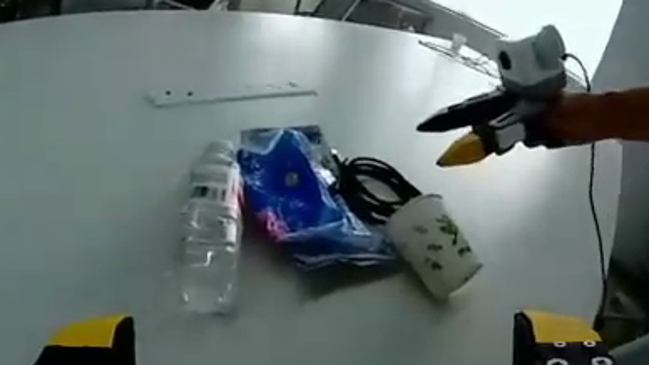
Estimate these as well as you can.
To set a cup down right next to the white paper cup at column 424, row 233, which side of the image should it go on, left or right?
Right.
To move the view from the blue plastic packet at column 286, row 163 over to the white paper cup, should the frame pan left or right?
Right.
